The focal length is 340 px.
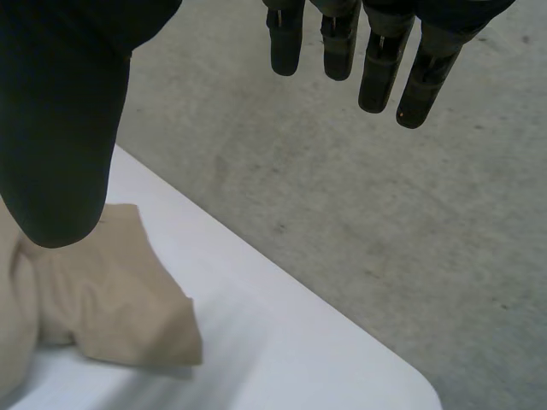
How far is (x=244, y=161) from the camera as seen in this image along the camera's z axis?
0.719 m

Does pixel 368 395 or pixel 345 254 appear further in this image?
pixel 345 254

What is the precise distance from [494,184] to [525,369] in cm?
35.8

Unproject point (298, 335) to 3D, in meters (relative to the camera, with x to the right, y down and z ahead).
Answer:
(0.046, 0.217, 0.549)

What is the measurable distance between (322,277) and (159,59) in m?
0.590

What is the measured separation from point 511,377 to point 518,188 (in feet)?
1.194

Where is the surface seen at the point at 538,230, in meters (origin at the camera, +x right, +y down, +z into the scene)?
(0.476, 0.050, 0.593)

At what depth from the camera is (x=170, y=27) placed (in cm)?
71.5

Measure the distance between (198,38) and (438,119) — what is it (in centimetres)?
50.3

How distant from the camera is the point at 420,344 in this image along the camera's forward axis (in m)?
0.678

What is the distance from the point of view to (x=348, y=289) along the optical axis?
0.702 m

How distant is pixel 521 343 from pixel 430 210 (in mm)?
302

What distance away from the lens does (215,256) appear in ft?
2.052

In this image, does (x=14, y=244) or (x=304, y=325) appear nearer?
(x=14, y=244)

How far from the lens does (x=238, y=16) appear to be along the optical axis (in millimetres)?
673

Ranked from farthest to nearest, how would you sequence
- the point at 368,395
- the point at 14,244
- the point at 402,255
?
the point at 402,255 > the point at 368,395 > the point at 14,244

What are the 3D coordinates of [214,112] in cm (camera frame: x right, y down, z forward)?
(-11.9, -19.2, 71.9)

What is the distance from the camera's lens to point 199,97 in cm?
72.3

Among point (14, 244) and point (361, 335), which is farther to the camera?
point (361, 335)

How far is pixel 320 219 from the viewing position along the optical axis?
27.37 inches

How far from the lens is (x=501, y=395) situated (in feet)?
2.131

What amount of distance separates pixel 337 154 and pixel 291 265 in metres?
0.253

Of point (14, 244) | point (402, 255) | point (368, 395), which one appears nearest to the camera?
point (14, 244)
